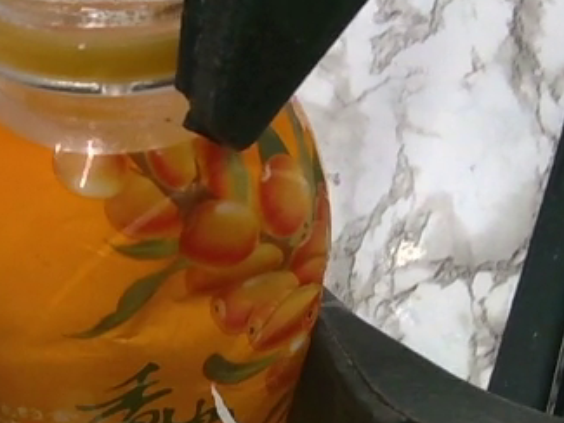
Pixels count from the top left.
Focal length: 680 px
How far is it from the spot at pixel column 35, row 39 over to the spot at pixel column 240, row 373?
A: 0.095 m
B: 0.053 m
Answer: B
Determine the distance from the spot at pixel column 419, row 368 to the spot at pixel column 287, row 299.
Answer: 0.019 m
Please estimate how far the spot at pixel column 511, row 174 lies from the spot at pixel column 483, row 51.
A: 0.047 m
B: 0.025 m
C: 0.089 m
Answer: C
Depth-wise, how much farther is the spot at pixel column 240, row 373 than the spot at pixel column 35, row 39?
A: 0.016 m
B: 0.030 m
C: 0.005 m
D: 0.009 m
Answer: B
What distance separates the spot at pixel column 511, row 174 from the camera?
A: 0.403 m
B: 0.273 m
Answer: A
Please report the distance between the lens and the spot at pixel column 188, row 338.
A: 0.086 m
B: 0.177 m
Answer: A
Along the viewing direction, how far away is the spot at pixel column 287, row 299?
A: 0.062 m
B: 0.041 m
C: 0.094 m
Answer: C
